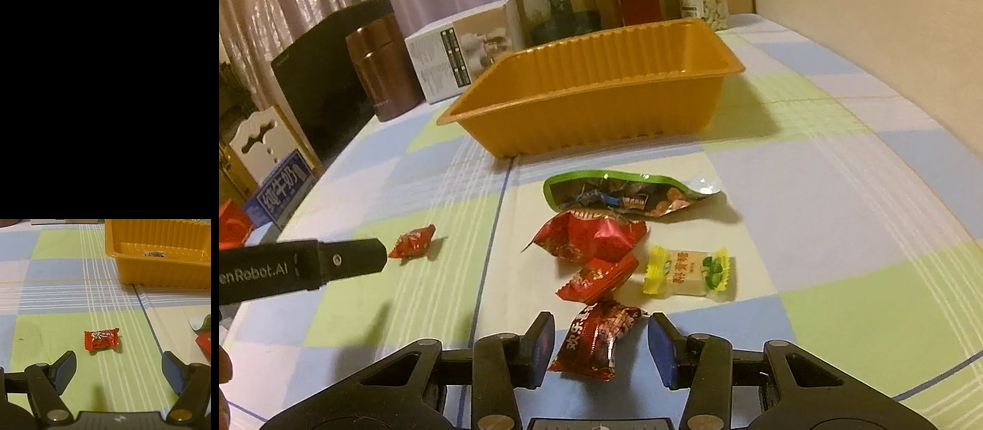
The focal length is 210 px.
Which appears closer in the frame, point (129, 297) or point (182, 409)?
point (182, 409)

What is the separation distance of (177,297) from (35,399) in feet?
0.95

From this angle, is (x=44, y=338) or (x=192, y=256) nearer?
(x=44, y=338)

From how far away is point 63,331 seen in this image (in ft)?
0.84

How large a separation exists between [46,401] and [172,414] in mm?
44

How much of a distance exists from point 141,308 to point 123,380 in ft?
0.39

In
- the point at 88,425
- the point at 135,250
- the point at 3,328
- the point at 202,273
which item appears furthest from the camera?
the point at 135,250

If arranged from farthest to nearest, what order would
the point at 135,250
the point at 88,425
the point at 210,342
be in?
the point at 135,250 → the point at 210,342 → the point at 88,425

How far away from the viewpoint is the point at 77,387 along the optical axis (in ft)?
0.68

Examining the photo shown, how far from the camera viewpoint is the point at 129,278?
0.32 meters

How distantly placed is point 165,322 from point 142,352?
0.06m

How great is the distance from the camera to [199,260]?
412 mm

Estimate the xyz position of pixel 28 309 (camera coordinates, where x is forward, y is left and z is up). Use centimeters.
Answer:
(27.6, 10.7, 2.0)

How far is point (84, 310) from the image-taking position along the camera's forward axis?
285 mm

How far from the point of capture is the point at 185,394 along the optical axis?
74mm

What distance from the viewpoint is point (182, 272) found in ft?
0.97

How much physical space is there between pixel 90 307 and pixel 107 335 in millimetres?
70

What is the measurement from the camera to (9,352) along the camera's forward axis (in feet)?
0.74

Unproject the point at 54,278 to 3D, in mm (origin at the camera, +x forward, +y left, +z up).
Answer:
(328, 83, 72)

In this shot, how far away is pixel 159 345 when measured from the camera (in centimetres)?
25.3

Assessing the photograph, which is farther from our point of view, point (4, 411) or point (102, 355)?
point (102, 355)

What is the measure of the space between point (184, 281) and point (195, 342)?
0.11m

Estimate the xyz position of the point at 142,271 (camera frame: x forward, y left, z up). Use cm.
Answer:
(29.9, -5.4, 7.8)
